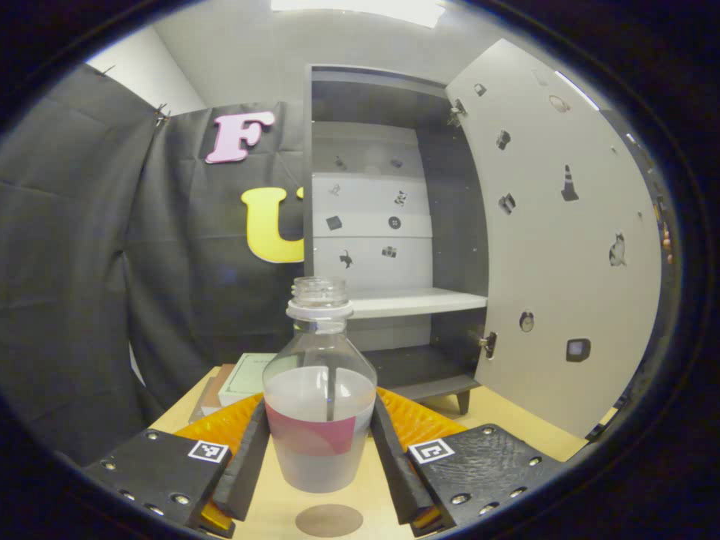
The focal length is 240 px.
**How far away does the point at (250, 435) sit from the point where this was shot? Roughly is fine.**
7 cm.

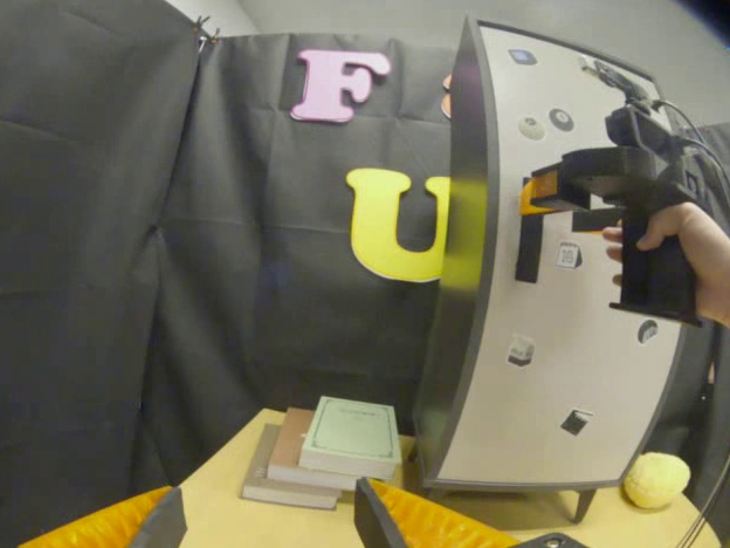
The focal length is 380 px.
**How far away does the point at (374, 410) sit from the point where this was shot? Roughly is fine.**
79 cm.

